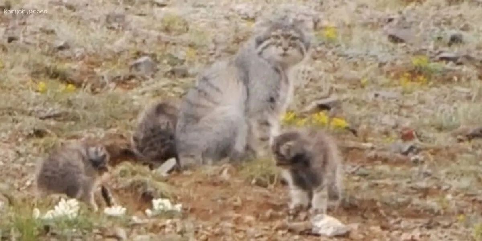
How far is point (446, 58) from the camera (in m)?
12.727
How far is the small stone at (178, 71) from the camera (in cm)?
1182.0
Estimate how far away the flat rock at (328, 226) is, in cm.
691.8
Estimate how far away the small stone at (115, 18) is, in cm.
1368.0
